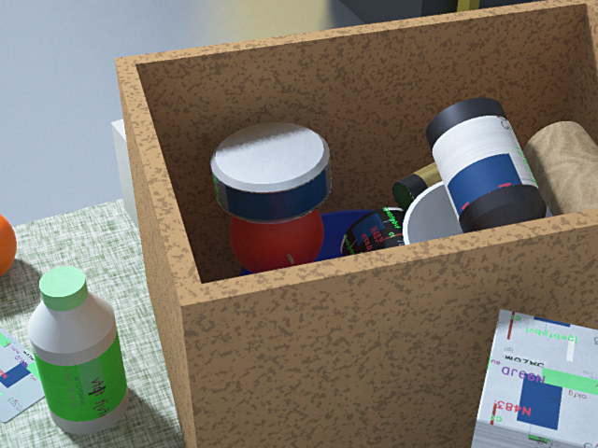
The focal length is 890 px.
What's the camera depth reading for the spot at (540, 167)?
59 centimeters
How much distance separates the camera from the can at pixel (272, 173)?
61 centimeters
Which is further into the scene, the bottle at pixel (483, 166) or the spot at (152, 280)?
The spot at (152, 280)
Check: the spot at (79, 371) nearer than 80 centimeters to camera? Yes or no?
Yes
